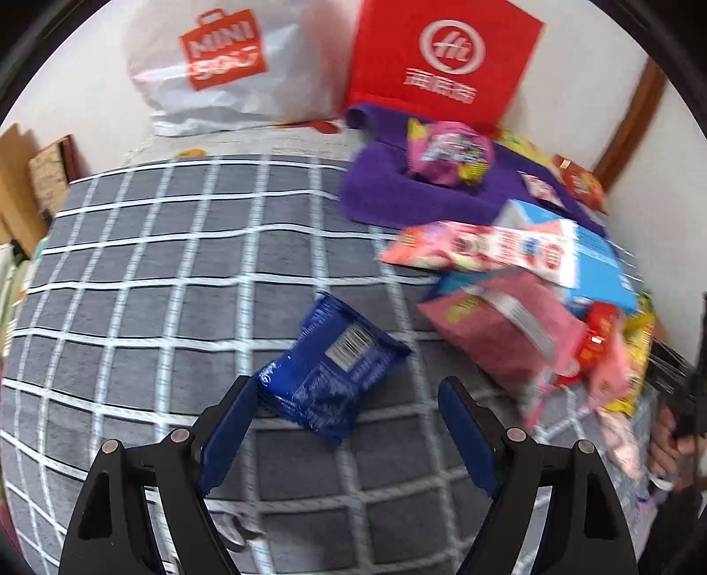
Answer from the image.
### Say the depth of the blue snack packet at (328, 367).
108 millimetres.

### Say the depth of the surface at (149, 380).
105 millimetres.

### Say the depth of the surface at (116, 271).
130 millimetres.

